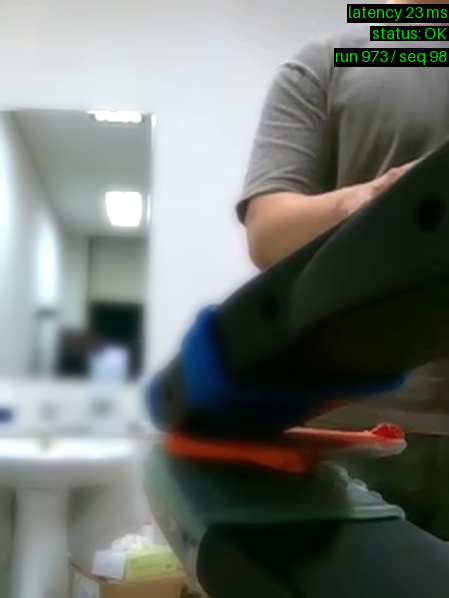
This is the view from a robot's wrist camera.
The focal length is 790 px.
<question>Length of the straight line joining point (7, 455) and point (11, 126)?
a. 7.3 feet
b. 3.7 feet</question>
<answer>b</answer>
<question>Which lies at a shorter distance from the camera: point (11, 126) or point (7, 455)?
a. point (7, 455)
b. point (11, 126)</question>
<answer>a</answer>
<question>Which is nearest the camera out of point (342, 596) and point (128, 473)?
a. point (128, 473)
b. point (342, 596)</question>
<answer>b</answer>
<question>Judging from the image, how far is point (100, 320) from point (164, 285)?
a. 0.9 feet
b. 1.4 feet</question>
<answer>b</answer>
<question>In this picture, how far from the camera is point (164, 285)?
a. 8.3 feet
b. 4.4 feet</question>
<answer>a</answer>
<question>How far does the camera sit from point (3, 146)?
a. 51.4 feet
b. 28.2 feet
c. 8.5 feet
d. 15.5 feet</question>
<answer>c</answer>
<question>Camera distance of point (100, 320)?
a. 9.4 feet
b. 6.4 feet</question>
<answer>a</answer>
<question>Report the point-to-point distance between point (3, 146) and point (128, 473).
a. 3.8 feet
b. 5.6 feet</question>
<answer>a</answer>
